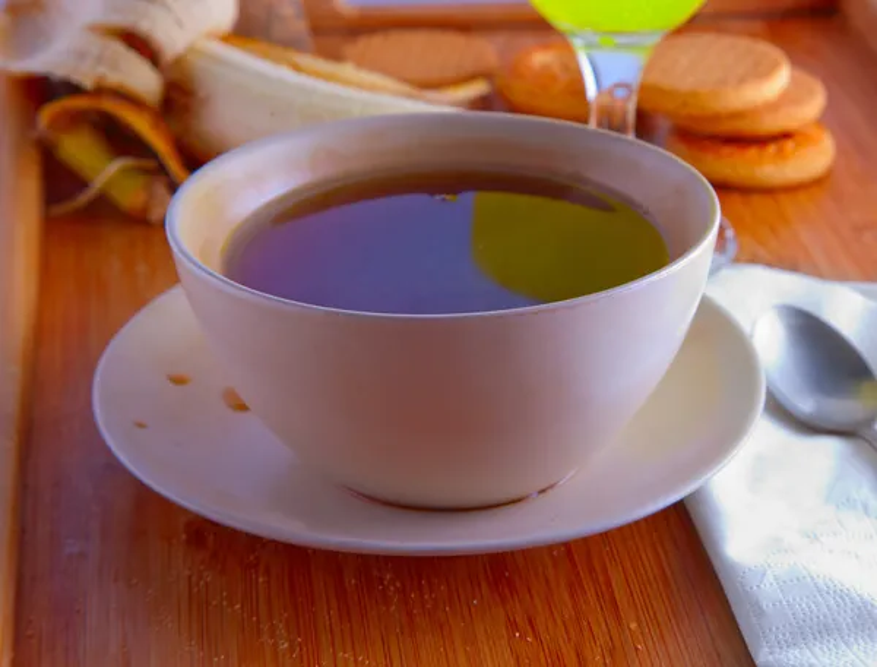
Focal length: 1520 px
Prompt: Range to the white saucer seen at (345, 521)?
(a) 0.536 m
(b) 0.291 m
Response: (b)

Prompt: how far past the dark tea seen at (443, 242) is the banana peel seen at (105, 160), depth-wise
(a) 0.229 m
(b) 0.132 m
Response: (b)

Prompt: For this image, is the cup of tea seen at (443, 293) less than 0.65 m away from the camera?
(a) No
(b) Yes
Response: (b)

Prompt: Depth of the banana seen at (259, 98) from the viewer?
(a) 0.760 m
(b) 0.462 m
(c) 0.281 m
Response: (b)

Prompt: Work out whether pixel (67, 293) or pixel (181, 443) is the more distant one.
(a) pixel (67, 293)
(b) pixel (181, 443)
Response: (a)

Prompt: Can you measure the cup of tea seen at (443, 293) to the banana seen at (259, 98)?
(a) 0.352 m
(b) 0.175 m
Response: (b)

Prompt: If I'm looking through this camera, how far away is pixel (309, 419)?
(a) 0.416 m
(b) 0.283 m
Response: (b)

